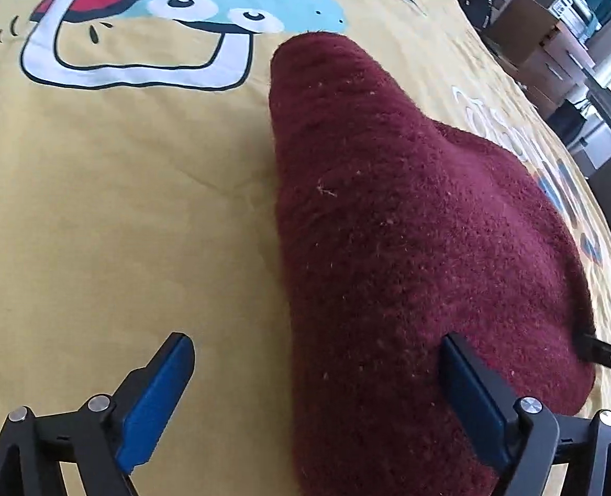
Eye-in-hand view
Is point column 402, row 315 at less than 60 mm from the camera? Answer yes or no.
No.
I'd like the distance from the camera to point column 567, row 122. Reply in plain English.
It's about 1187 mm away.
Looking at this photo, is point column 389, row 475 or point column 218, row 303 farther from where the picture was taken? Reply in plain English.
It's point column 218, row 303.
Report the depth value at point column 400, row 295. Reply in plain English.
That's 106 mm.
